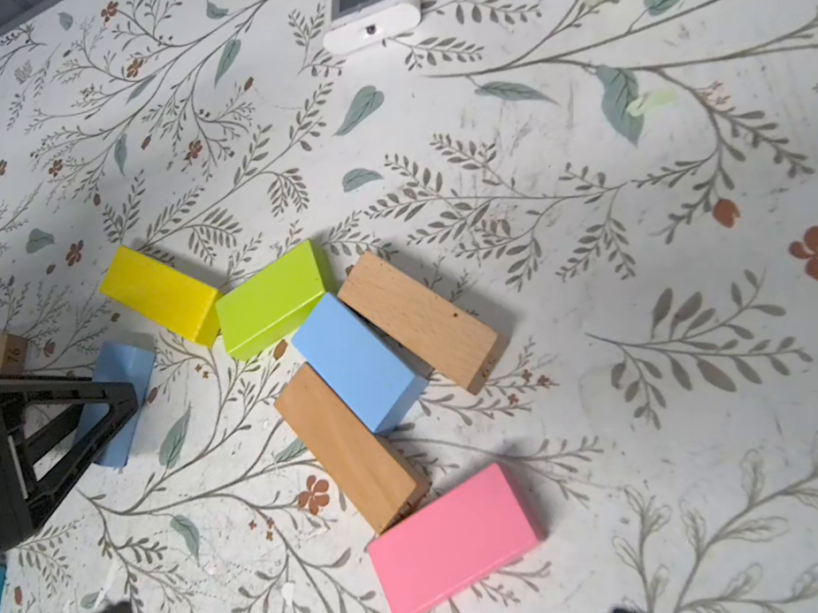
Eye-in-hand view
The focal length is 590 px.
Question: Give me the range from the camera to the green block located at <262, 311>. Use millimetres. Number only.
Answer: 290

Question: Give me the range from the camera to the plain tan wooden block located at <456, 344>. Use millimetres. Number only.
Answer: 239

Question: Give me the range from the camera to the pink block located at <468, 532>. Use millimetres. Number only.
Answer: 215

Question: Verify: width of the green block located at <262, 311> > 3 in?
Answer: no

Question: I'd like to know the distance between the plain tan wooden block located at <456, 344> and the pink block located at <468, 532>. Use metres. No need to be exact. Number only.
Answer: 0.07

